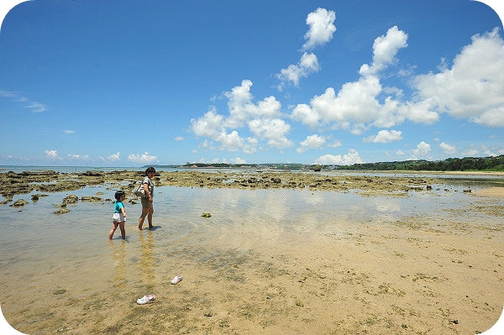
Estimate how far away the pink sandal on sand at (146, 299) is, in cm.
532.8
